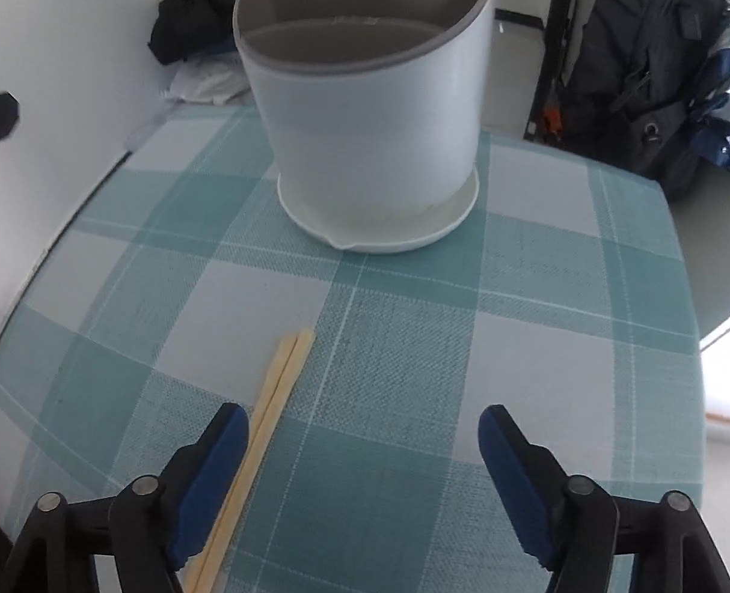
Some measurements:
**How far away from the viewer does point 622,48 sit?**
It's about 232 millimetres away.

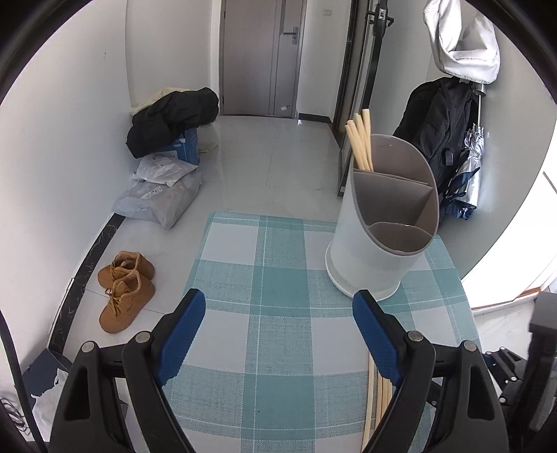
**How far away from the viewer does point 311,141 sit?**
It's about 1673 millimetres away.

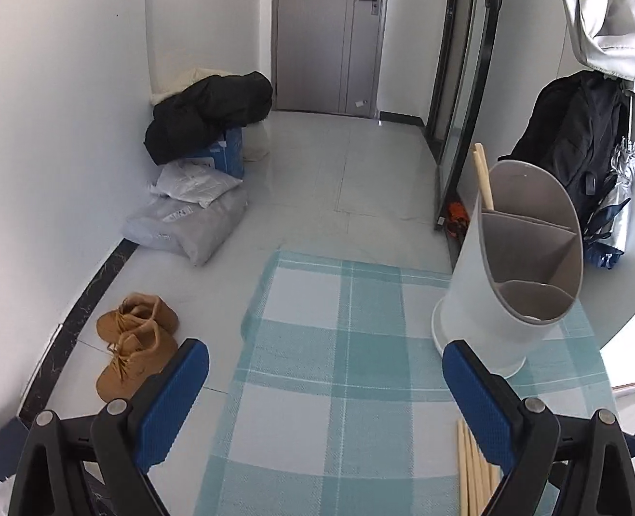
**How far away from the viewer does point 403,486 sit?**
It's about 172 millimetres away.

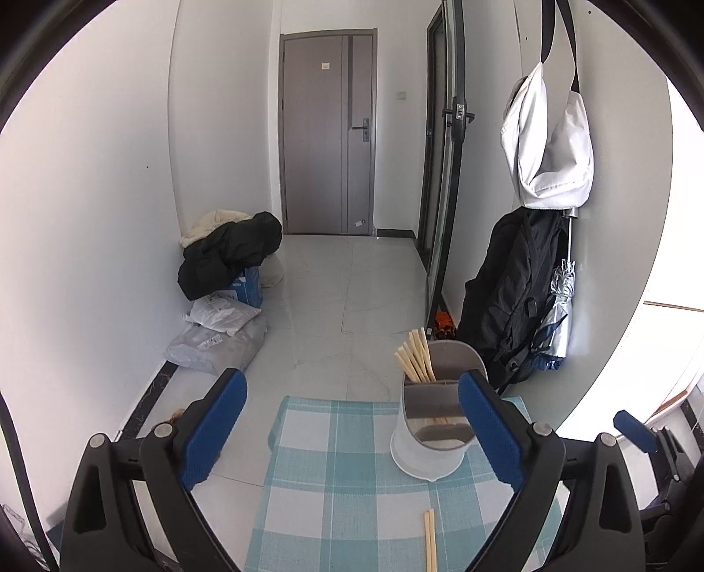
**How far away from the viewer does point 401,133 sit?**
It's about 1972 millimetres away.

